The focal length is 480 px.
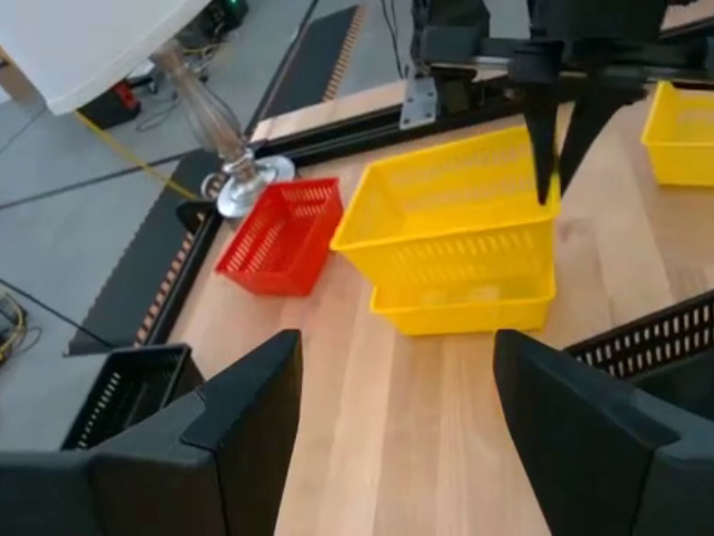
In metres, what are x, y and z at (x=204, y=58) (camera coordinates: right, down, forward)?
(-1.386, -1.901, 4.370)

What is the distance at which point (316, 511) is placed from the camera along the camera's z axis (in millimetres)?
381

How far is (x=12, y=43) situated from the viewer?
17.66 inches

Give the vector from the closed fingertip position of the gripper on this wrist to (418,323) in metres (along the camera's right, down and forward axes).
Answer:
(0.045, 0.029, 0.319)

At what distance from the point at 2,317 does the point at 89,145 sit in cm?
198.1

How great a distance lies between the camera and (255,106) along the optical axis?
3.191 metres

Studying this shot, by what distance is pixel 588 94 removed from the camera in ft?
0.892

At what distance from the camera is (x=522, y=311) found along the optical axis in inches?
15.04

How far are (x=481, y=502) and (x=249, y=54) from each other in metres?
4.206

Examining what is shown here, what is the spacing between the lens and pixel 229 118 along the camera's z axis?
614 millimetres

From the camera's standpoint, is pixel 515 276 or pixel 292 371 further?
pixel 515 276

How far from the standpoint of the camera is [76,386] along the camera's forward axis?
6.476ft

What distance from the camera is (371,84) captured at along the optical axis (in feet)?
9.013

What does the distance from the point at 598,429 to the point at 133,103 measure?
4.590m

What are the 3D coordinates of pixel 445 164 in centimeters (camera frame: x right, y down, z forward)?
(7.1, -8.3, 38.8)

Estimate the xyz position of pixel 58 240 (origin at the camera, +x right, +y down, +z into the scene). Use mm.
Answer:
(-1860, -172, 2973)

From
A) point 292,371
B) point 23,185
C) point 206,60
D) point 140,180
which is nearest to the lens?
point 292,371

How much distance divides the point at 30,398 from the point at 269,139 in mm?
1896

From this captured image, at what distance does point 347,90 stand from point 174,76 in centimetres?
240.0

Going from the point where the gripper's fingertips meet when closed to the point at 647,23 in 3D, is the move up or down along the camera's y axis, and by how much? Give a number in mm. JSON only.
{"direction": "up", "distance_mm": 131}

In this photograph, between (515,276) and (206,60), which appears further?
(206,60)

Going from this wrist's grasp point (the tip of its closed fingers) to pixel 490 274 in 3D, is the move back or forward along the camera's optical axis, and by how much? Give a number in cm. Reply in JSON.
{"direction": "forward", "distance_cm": 25.0}

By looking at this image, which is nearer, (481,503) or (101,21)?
(481,503)

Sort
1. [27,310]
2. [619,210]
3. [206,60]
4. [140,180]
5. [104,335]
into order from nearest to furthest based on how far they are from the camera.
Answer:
[619,210] → [104,335] → [27,310] → [140,180] → [206,60]

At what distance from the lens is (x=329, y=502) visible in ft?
1.251

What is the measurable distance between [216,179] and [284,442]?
729 millimetres

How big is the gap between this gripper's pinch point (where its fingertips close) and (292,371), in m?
0.027
